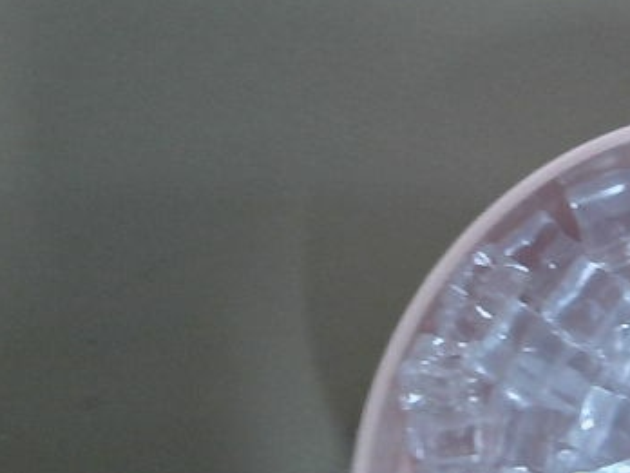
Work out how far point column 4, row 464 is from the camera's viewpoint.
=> Depth: 30.0cm.
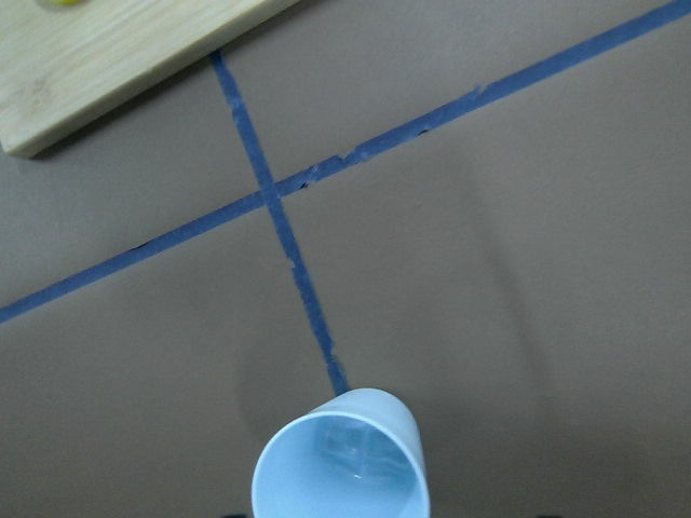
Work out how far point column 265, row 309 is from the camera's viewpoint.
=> Depth: 30.5cm.
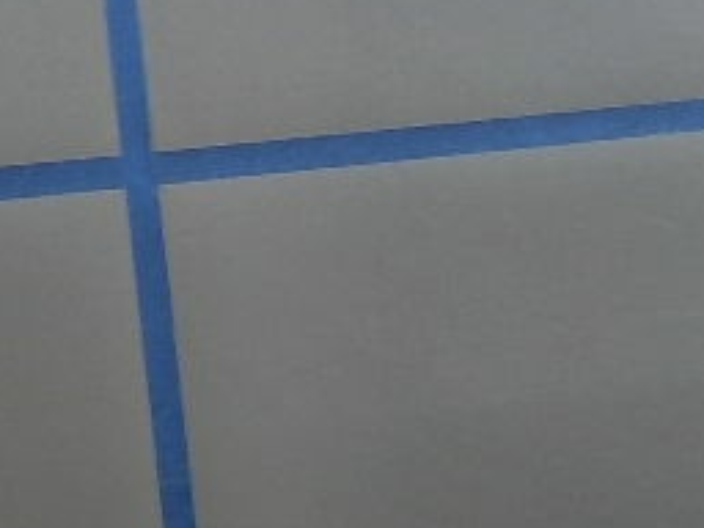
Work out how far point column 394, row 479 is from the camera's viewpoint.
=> Depth: 37.3cm.
